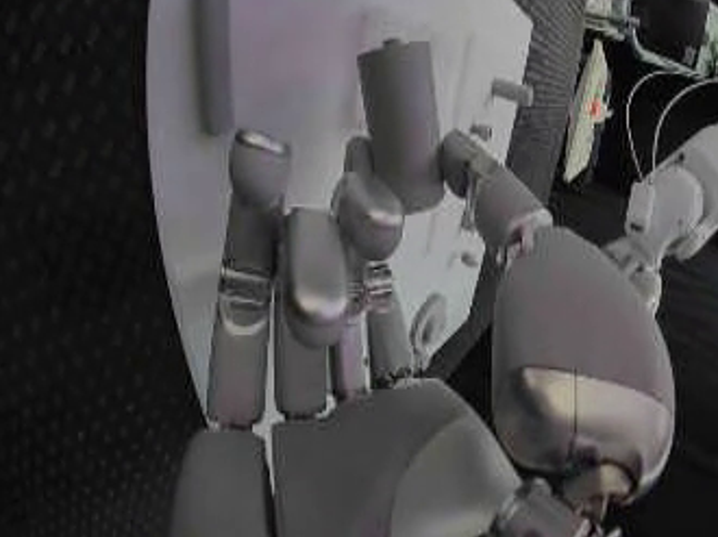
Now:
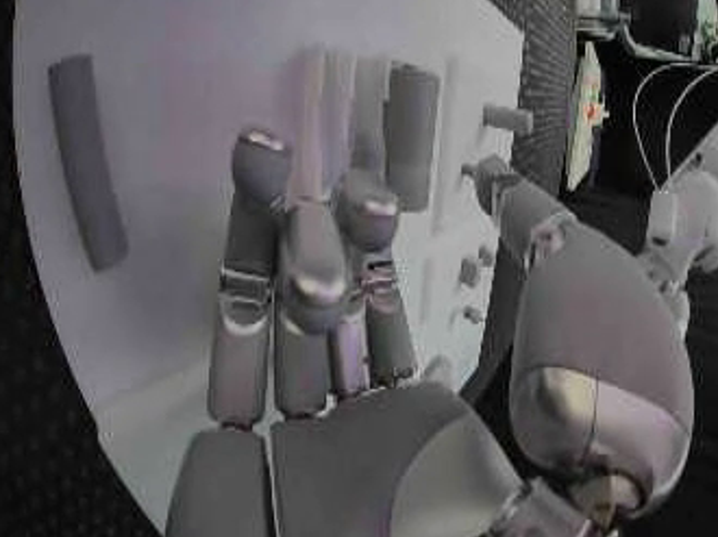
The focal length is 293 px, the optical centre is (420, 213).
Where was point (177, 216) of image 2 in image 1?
[259, 116]
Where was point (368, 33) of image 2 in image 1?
[409, 4]
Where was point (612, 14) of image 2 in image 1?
[622, 16]
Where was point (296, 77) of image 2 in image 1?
[356, 28]
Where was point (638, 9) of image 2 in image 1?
[648, 16]
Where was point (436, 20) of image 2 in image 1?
[460, 1]
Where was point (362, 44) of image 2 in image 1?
[404, 12]
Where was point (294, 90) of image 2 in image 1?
[354, 38]
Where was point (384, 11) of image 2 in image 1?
out of view
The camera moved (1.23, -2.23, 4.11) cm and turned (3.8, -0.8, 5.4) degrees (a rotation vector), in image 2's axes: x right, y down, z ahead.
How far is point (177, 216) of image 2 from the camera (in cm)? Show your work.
Match in image 1: (259, 116)
Lens distortion: too large to triangulate
Estimated depth ≈ 8.6 cm
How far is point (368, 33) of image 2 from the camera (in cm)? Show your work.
Match in image 1: (409, 4)
Lens distortion: too large to triangulate
Estimated depth ≈ 14.0 cm
